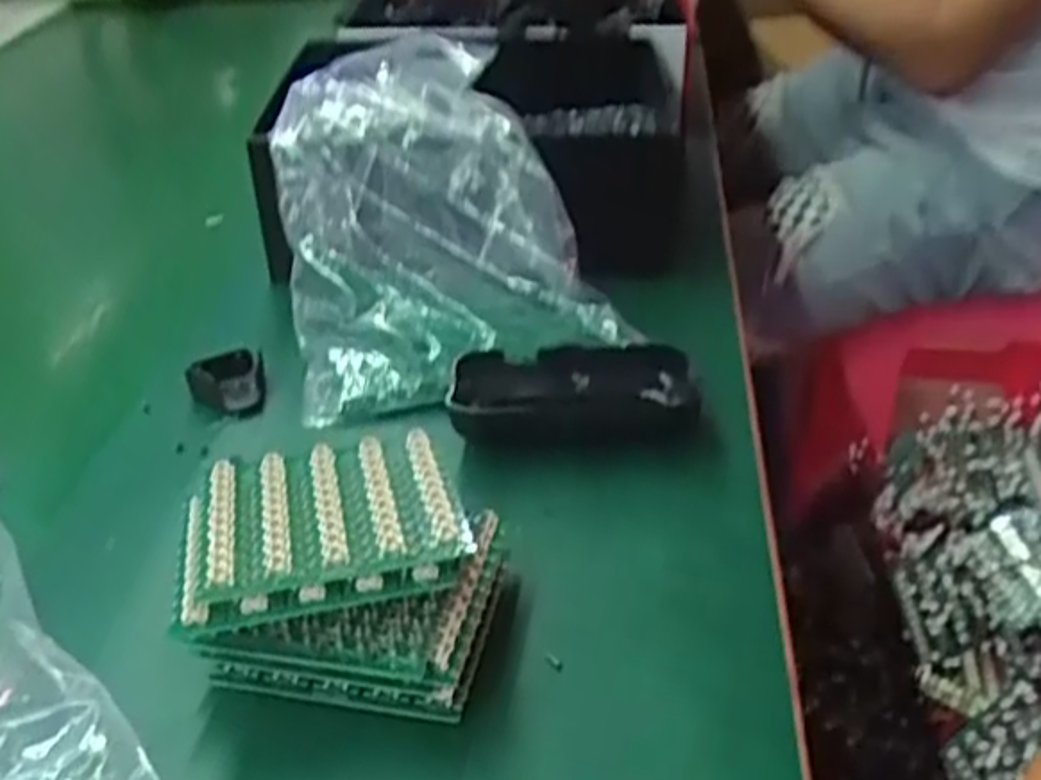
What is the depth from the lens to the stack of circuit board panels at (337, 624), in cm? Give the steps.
Edges: (176, 578), (503, 578)
Physical size across the view ≈ 11.6 cm
Apparent size = 503 − 176 = 327 px
Focal length ≈ 1090 px
Depth = focal length × physical size / apparent size = 1090 × 11.6 / 327 = 38.7 cm
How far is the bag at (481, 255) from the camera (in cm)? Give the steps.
Edges: (334, 61), (437, 403)
Physical size across the view ≈ 18.8 cm
Apparent size = √((437 − 334)² + (403 − 61)²) = 357 px
Depth = focal length × physical size / apparent size = 1090 × 18.8 / 357 = 57.4 cm
